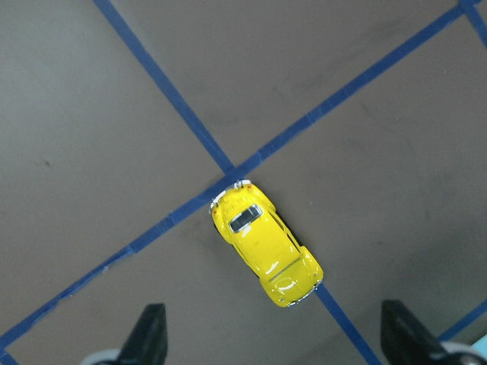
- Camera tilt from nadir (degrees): 9 deg
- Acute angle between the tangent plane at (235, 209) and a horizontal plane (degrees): 39 deg
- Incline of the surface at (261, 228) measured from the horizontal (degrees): 13 deg
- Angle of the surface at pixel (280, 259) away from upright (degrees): 75 deg
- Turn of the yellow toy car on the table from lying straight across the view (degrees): 52 deg
